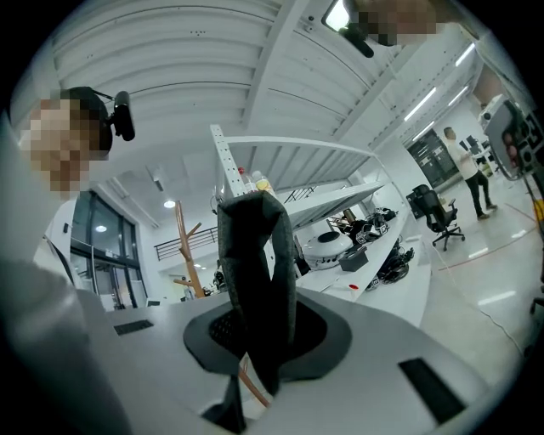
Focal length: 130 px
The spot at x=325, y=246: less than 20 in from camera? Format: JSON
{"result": false}

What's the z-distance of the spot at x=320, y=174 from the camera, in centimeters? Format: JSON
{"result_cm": 144.3}

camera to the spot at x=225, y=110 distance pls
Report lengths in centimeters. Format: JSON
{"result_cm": 120.8}

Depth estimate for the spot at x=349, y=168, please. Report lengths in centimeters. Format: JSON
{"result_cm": 162.8}

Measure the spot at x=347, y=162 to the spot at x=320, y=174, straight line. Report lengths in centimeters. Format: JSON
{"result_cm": 41.3}

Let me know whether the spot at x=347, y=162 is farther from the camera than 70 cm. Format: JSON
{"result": true}

